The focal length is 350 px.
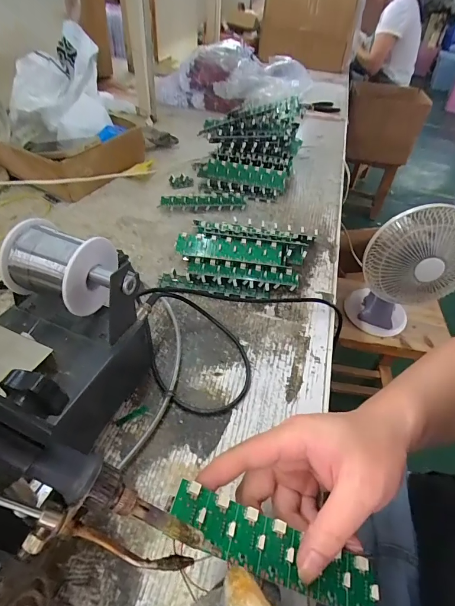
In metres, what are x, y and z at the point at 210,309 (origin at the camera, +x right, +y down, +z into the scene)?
(-0.021, 0.008, 0.414)

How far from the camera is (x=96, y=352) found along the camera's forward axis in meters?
0.280

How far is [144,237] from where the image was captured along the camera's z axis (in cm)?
50.7

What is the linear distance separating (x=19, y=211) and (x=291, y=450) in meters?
0.526

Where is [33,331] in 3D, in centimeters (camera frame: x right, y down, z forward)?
(-16.2, 2.4, 29.1)

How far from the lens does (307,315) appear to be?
414mm

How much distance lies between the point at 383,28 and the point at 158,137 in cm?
116.4

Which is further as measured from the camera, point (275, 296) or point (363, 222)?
point (363, 222)

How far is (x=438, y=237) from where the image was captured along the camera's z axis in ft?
2.055

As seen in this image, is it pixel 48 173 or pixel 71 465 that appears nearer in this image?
pixel 71 465

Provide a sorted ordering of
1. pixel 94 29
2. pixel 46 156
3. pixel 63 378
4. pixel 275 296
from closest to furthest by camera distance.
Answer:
pixel 63 378, pixel 275 296, pixel 46 156, pixel 94 29

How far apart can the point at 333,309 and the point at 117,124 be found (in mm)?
529

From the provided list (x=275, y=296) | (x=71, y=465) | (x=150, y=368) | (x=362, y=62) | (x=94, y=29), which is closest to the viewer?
(x=71, y=465)

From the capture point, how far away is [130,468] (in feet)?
0.932

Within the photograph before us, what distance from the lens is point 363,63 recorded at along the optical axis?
146.0 centimetres

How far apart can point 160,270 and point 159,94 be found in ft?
2.077

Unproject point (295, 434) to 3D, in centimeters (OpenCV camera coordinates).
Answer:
(4.5, 8.7, 22.9)

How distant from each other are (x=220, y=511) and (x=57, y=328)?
194 mm

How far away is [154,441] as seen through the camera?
0.986 ft

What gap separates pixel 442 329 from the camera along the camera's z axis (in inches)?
32.72

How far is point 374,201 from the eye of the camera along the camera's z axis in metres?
1.631

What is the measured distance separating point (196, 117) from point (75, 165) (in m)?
0.433

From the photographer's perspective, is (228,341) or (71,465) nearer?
(71,465)
